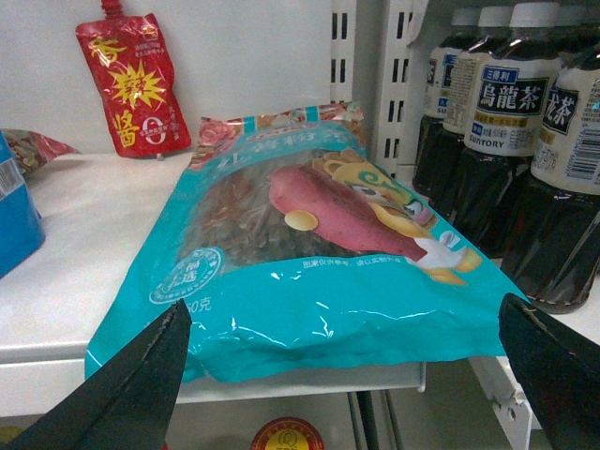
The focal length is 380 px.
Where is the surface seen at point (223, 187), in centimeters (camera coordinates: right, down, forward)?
(-7.0, -4.0, 30.2)

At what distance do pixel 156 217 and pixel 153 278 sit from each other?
0.409ft

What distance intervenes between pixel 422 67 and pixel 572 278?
31.0 cm

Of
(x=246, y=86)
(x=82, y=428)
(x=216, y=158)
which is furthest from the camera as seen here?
(x=246, y=86)

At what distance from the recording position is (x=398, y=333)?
170mm

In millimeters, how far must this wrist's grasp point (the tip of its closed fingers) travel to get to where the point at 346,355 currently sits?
82

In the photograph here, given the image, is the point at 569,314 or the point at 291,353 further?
the point at 569,314

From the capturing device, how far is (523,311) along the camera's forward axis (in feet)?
0.29

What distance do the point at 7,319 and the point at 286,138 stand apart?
25.4cm

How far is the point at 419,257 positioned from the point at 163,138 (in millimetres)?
367

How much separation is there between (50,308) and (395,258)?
0.21 metres

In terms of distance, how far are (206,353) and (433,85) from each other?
0.39 meters

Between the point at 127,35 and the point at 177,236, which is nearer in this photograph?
the point at 177,236

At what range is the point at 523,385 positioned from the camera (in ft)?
0.30

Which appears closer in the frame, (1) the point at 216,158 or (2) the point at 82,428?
(2) the point at 82,428

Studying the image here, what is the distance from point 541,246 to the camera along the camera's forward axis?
27.1 centimetres

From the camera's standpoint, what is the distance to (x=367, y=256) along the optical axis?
200 mm

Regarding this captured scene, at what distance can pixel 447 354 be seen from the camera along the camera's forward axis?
0.558 feet

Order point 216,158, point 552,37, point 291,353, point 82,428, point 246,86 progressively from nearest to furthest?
point 82,428
point 291,353
point 552,37
point 216,158
point 246,86

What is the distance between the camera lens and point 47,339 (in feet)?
0.68

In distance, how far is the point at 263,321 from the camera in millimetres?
172

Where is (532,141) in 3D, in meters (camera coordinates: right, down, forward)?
(0.179, -0.078, 0.303)

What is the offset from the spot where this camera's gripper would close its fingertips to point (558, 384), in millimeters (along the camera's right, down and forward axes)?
(44, 9, -20)

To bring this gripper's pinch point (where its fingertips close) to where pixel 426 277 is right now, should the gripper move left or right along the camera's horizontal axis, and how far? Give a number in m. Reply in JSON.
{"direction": "right", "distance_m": 0.049}

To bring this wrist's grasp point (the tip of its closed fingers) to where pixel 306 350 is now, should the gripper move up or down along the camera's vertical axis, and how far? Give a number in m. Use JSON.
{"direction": "down", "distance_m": 0.029}

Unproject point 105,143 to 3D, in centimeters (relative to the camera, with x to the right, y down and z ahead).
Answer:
(-26.4, -12.0, 48.0)

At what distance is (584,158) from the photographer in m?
0.23
